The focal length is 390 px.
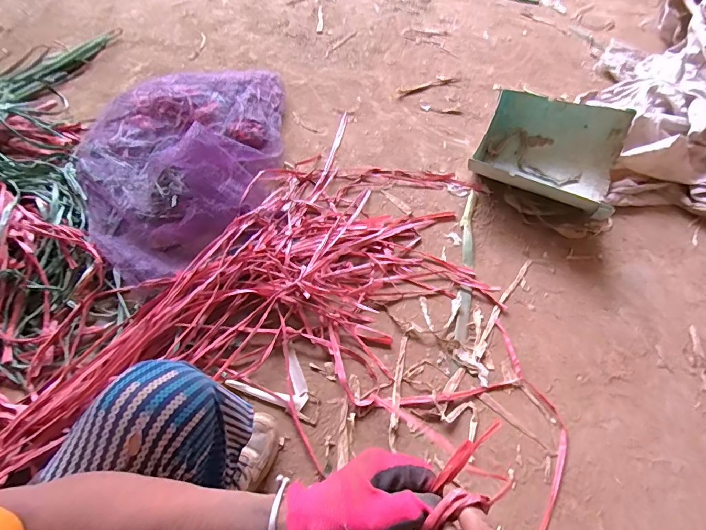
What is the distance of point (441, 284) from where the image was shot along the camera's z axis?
915 millimetres

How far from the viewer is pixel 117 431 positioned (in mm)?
321

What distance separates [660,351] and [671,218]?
408 millimetres

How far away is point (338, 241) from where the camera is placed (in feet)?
3.009

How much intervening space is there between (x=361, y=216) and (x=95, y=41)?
1.050 meters

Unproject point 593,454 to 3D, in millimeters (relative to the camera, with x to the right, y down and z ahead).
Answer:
(451, 357, 739)

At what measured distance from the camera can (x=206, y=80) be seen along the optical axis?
1116 mm

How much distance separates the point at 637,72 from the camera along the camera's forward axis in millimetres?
1322

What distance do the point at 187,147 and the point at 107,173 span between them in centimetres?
20.3

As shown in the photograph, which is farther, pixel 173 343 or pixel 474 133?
pixel 474 133

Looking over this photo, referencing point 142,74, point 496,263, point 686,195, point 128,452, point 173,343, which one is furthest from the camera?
point 142,74

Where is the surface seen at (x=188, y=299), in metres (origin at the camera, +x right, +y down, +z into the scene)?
(-0.329, 0.069, 0.790)

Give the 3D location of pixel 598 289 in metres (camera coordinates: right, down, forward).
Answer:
(0.577, 0.058, 0.925)

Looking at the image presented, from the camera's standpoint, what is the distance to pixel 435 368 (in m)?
0.809

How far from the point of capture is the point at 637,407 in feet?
2.595

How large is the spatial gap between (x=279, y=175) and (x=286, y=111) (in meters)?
0.241

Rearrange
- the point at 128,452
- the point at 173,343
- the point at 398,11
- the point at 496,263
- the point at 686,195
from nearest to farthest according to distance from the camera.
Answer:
the point at 128,452, the point at 173,343, the point at 496,263, the point at 686,195, the point at 398,11

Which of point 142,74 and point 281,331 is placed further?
point 142,74

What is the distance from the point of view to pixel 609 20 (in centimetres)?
153.3

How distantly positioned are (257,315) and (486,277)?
530mm

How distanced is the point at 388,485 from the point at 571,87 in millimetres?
1435

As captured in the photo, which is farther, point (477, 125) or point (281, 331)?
point (477, 125)

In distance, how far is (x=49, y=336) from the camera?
0.792m
